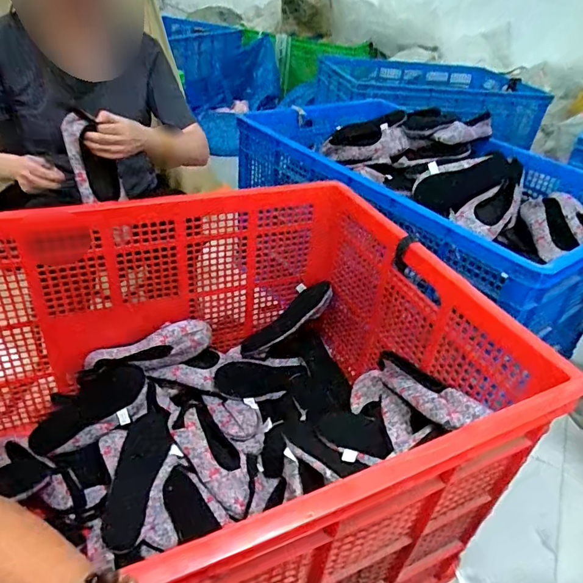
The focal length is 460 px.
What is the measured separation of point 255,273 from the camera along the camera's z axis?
108.4 centimetres

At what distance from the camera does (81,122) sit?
846 millimetres

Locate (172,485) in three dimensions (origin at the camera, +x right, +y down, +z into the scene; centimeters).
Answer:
(-22.3, 36.4, 86.9)

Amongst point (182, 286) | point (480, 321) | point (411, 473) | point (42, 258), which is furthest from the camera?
point (182, 286)

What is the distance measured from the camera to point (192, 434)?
36.07 inches

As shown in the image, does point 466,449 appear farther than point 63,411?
No

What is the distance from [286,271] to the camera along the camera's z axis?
112.3 cm

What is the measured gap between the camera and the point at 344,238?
43.36 inches

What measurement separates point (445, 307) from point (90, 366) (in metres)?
0.71

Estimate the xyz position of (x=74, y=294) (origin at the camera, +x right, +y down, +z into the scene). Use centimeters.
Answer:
(-42.9, 0.7, 91.8)

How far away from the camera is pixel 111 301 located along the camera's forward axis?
96.4 cm

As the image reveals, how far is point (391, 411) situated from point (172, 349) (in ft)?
1.55

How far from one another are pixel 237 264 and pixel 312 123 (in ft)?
3.74

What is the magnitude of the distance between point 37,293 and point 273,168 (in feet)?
2.62

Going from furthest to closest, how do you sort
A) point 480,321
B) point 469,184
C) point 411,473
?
point 469,184, point 480,321, point 411,473

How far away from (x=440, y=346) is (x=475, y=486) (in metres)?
0.24

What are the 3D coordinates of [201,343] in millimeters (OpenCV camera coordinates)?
(-197, 114, 1017)

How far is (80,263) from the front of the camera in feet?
2.89

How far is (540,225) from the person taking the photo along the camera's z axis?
130.0 centimetres

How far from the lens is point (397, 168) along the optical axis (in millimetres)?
1376

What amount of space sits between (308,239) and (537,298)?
0.50m

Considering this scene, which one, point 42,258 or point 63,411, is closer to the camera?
point 42,258
